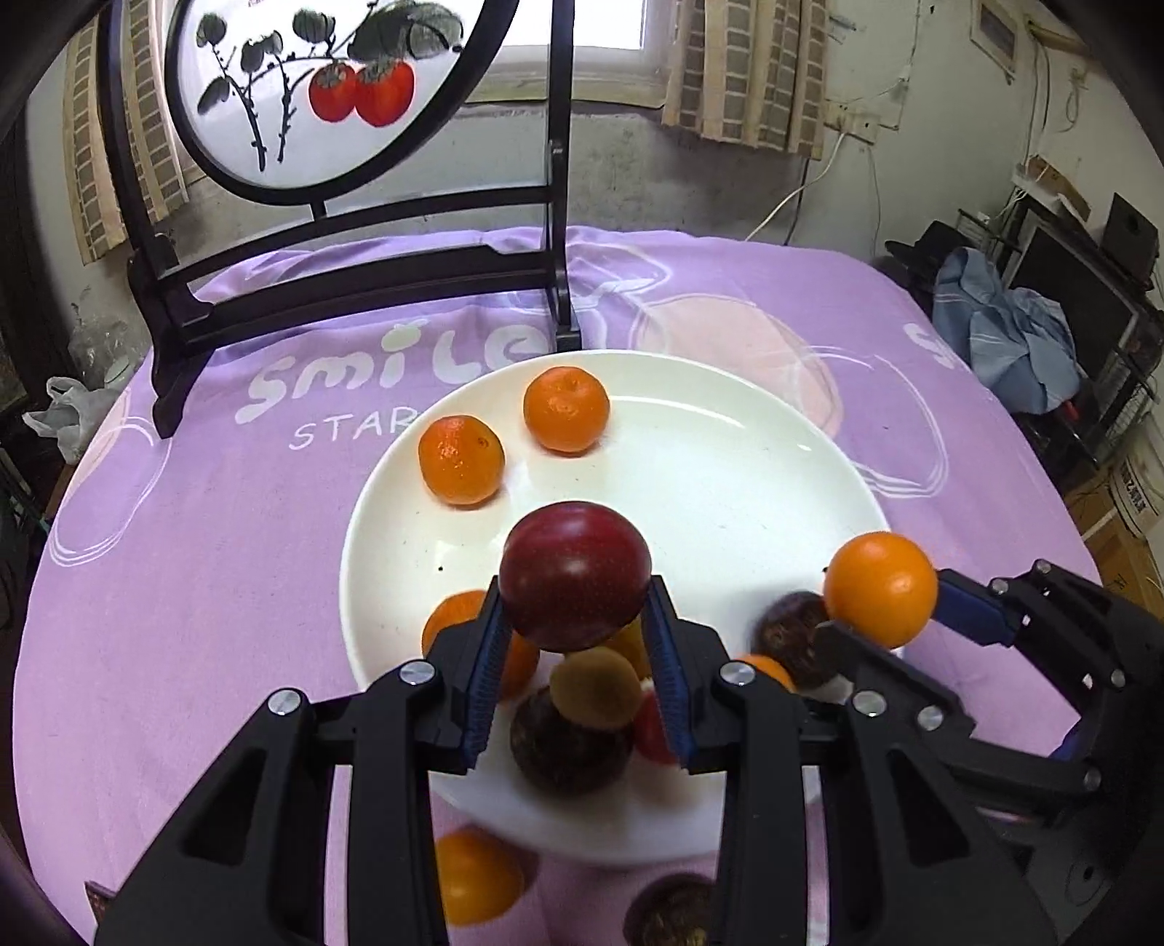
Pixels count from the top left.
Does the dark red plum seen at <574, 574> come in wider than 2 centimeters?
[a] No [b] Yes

b

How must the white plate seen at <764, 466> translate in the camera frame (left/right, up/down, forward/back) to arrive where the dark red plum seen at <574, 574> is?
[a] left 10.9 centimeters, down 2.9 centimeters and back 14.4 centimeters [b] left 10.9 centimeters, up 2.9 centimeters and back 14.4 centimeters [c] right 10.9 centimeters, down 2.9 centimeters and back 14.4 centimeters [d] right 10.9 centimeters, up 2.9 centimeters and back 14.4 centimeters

a

